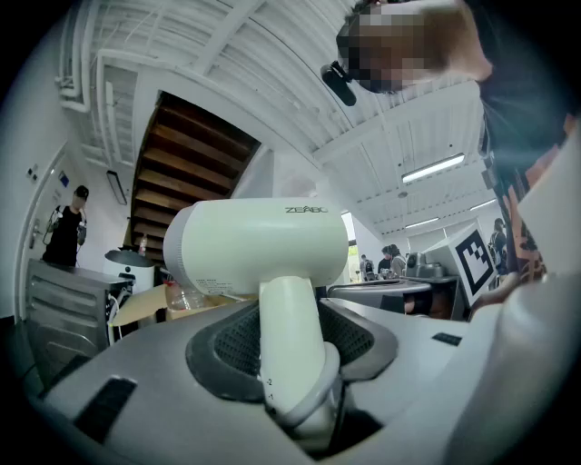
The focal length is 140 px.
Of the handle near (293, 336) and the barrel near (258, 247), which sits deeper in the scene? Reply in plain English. The barrel.
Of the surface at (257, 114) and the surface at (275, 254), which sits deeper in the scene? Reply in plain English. The surface at (257, 114).
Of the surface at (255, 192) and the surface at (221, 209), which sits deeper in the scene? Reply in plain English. The surface at (255, 192).
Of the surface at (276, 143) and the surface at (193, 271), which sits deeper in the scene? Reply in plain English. The surface at (276, 143).
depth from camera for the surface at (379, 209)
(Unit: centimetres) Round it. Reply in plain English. That's 335 centimeters.
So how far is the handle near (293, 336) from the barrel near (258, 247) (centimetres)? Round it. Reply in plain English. About 5 centimeters.
